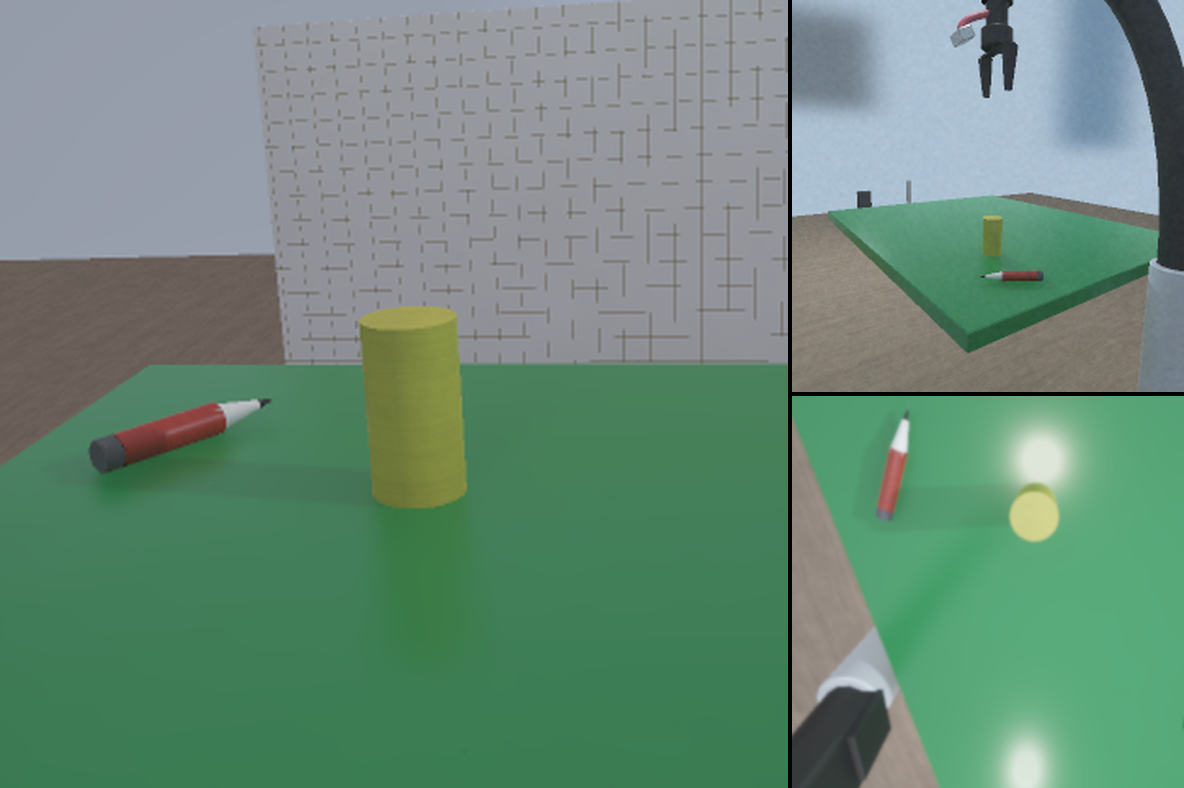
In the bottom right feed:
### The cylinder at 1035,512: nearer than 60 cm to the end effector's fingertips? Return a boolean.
true

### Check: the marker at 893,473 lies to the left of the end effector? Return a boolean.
true

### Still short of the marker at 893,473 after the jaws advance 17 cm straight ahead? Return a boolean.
true

